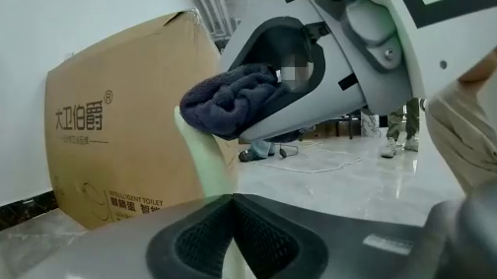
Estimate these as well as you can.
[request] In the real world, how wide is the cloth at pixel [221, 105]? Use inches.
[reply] 1.9 inches
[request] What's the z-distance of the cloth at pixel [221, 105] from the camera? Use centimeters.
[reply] 11.3 centimeters
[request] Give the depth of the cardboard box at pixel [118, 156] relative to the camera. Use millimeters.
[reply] 299 millimeters
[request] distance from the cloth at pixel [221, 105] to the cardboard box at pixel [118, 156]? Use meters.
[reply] 0.337 meters
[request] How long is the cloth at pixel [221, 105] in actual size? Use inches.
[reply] 3.1 inches
